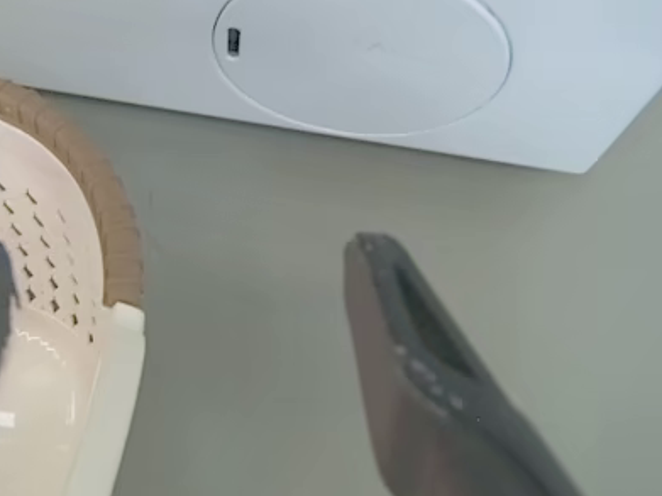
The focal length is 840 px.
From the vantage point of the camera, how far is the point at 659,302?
0.415 m

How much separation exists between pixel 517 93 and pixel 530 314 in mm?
109

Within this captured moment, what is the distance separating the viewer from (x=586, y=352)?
402mm

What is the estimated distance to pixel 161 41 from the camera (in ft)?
1.090

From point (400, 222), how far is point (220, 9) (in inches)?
5.70

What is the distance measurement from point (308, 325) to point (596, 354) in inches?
5.01

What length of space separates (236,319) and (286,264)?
35 mm

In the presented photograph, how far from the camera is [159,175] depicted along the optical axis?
0.387 m

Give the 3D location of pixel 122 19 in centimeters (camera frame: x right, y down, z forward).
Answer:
(-8.4, -9.3, 32.2)

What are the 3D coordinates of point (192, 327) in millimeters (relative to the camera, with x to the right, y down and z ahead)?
(-62, 36, 368)

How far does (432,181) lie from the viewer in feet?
1.366

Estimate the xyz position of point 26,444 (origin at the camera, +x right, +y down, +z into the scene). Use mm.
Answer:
(-112, 74, 302)

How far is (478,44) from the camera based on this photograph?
315 mm

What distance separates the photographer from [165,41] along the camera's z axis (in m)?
0.332

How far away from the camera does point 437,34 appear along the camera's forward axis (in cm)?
31.1

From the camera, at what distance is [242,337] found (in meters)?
0.371

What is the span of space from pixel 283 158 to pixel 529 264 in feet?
0.403

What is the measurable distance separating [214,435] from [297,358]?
1.92 inches
